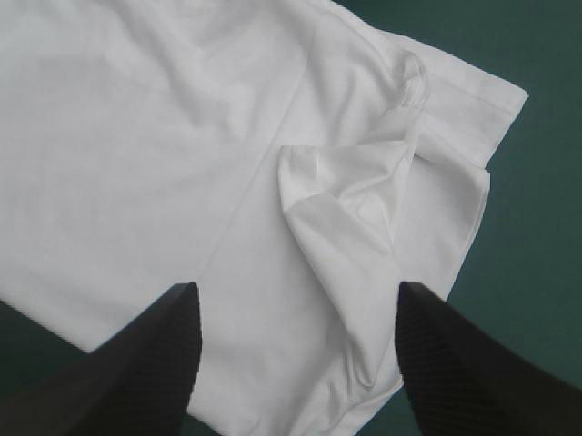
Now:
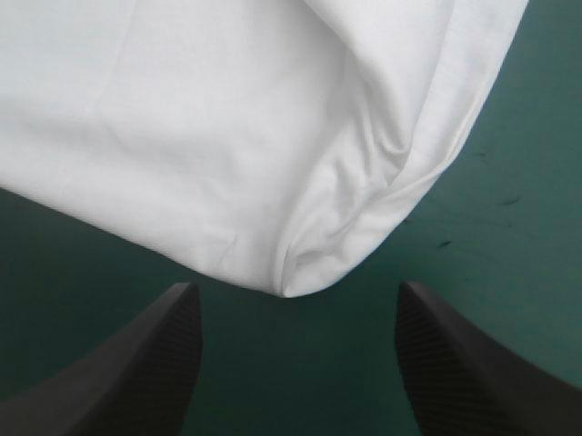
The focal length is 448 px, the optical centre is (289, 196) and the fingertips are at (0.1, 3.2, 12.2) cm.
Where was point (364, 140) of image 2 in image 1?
[348, 372]
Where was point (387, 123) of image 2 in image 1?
[362, 367]
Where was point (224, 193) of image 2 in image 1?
[255, 387]
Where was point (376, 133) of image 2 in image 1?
[355, 370]
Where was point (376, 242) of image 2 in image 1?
[351, 434]
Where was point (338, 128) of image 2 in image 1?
[332, 359]
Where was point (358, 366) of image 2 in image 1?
out of view
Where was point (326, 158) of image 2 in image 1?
[324, 379]
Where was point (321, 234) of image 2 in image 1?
[317, 432]
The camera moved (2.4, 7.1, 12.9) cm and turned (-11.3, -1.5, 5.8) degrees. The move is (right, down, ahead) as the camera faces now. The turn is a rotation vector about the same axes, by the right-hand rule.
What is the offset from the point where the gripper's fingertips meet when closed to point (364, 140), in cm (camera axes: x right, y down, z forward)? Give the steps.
Match in image 1: (348, 372)
Lens distortion: small
Without the rotation = (348, 372) rotated by (11.3, 1.5, -5.8) degrees = (369, 270)
Shift in y = 270 - 140 = 130 px
Pixels from centre = 270 - 196 = 74 px
Depth = (focal length * move down - pixels from centre * move ahead) / shift = (448 * 7.1 - 74 * 12.9) / 130 = (3180.8 - 954.6) / 130 = 2226.2 / 130 = 17.1 cm
Right of the camera = (x - centre x) * depth / focal length = (364 - 289) * 17.1 / 448 = 2.9 cm
Down from the camera = (y - centre y) * depth / focal length = (140 - 196) * 17.1 / 448 = -2.1 cm
Offset = (right, down, depth) - fingertips = (2.9, -2.1, 17.1) - (0.1, 3.2, 12.2) = (2.8, -5.3, 4.9) cm
Would the fingertips close on that exact spot? no
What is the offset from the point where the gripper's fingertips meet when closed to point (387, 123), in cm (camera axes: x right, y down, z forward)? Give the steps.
Match in image 1: (362, 367)
Lens distortion: small
Without the rotation = (362, 367) rotated by (11.3, 1.5, -5.8) degrees = (382, 264)
Shift in y = 264 - 123 = 141 px
Pixels from centre = 264 - 196 = 68 px
Depth = (focal length * move down - pixels from centre * move ahead) / shift = (448 * 7.1 - 68 * 12.9) / 141 = (3180.8 - 877.2) / 141 = 2303.6 / 141 = 16.3 cm
Right of the camera = (x - centre x) * depth / focal length = (387 - 289) * 16.3 / 448 = 3.6 cm
Down from the camera = (y - centre y) * depth / focal length = (123 - 196) * 16.3 / 448 = -2.7 cm
Offset = (right, down, depth) - fingertips = (3.6, -2.7, 16.3) - (0.1, 3.2, 12.2) = (3.5, -5.9, 4.1) cm
Would the fingertips close on that exact spot? no
